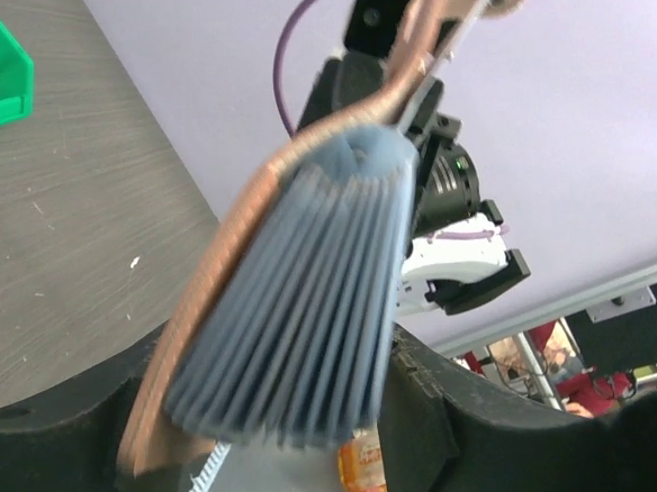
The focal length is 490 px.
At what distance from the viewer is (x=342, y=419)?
0.078 m

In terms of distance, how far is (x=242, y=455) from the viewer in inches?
26.70

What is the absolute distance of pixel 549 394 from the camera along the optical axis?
3.448ft

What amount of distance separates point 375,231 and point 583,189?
864 millimetres

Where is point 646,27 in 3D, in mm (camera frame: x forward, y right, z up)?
(761, 469, 324)

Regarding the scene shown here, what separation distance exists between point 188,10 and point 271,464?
30.46 inches

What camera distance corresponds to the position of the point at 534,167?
84.3 cm

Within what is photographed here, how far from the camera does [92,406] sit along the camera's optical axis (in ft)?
0.234

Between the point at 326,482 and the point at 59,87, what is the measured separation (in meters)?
0.777

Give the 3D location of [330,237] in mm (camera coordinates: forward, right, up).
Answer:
(89, 0, 2)

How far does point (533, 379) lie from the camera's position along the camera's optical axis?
1068 mm

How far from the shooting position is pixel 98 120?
72.9 cm

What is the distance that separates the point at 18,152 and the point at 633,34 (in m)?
0.878

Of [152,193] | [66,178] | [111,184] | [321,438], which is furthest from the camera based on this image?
[152,193]

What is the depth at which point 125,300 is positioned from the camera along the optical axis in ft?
2.003

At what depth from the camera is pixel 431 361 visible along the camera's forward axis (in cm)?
10.0

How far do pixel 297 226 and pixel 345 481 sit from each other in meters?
0.913

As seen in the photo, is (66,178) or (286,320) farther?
(66,178)

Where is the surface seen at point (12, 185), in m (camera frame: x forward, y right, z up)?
(0.528, -0.362, 0.069)

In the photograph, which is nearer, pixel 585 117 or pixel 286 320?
pixel 286 320

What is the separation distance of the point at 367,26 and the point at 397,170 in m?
0.188

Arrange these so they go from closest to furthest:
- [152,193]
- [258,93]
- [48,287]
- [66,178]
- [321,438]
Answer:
[321,438]
[48,287]
[66,178]
[152,193]
[258,93]

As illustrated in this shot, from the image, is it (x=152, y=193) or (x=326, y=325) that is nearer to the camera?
(x=326, y=325)
